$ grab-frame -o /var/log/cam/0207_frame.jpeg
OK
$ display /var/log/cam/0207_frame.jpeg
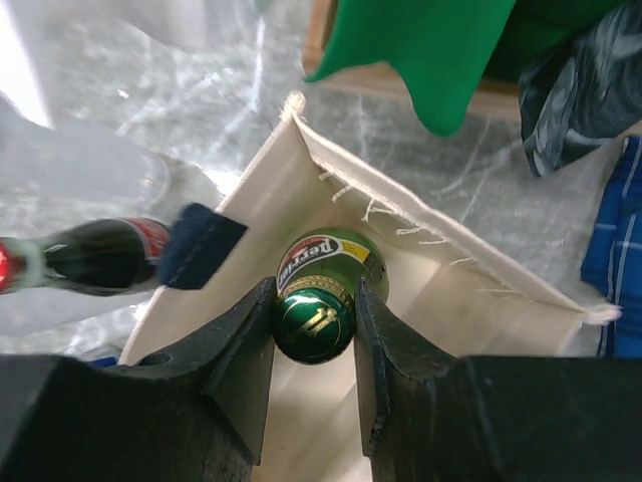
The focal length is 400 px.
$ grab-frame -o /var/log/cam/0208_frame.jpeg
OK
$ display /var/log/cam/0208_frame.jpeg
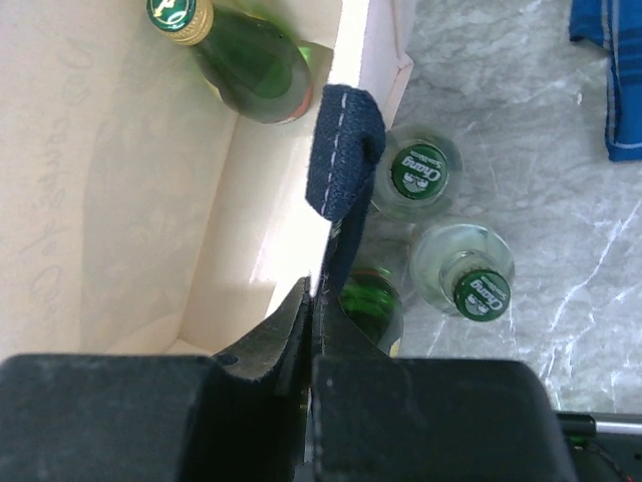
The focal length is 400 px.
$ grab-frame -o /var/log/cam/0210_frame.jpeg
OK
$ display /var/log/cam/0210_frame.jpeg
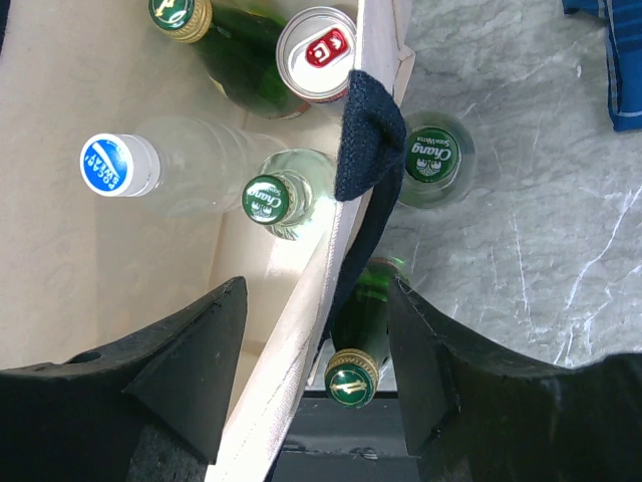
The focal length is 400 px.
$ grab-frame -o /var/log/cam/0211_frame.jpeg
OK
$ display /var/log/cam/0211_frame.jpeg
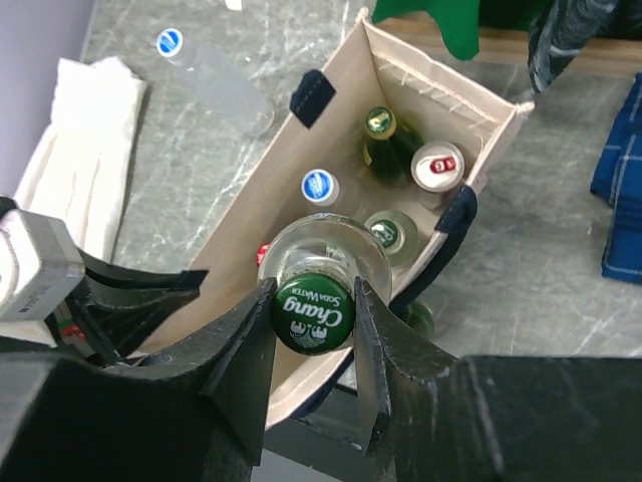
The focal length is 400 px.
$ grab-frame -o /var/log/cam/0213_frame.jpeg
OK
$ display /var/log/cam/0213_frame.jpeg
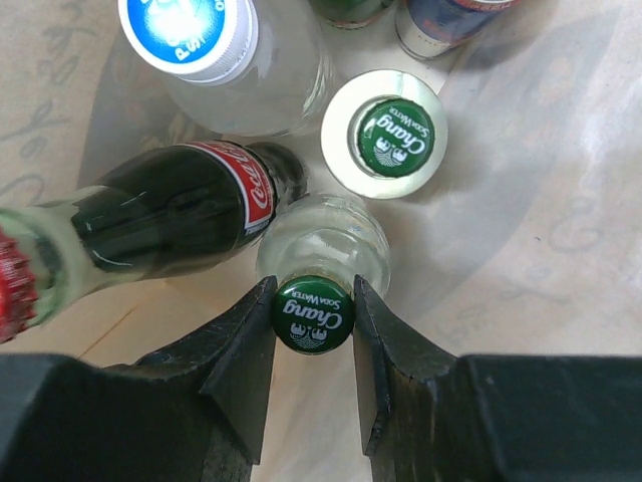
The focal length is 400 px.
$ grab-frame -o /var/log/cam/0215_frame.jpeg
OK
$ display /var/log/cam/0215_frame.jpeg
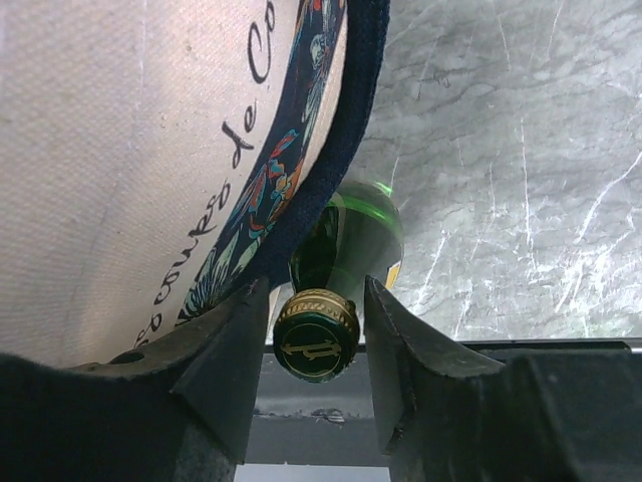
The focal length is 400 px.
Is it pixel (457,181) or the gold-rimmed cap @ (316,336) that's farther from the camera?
Pixel (457,181)
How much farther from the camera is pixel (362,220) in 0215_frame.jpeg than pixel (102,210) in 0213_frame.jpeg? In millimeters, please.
77 mm
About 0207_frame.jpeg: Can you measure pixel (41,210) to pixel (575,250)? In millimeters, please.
571 mm
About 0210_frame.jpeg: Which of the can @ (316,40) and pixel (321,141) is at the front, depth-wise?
The can @ (316,40)
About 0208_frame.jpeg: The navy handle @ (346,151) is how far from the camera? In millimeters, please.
114 mm
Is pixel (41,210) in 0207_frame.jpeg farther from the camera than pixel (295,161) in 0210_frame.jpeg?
Yes
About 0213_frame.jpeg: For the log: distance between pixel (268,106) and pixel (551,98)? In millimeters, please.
108 mm
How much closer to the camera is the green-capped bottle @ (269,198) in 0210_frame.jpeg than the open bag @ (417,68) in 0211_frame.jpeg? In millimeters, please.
92 mm
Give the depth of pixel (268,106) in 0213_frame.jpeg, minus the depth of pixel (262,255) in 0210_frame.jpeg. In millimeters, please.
-252 mm
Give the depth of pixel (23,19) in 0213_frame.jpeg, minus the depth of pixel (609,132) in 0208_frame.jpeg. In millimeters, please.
-214 mm
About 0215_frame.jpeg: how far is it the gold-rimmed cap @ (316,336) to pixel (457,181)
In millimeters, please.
201 mm
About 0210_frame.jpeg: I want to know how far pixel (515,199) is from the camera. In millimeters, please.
344 mm
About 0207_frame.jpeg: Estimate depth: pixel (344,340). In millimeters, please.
88 mm
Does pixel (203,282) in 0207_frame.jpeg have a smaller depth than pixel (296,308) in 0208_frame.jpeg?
No
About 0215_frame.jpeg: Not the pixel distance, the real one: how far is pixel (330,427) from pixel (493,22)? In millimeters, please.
339 mm
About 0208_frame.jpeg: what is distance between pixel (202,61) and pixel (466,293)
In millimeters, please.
193 mm
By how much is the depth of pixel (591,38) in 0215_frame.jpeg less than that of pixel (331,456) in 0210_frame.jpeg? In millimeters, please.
167 mm
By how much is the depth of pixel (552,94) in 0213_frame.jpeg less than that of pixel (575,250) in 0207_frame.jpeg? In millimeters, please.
245 mm
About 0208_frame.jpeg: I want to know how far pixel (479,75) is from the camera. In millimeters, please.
333 mm
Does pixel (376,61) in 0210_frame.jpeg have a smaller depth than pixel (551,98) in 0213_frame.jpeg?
Yes
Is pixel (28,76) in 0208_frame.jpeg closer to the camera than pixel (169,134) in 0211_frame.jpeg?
Yes
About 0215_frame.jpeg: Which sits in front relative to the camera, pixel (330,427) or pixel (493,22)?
Pixel (493,22)
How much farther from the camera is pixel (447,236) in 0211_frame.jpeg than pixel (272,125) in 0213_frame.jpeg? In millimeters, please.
119 mm
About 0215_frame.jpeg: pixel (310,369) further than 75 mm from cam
Yes
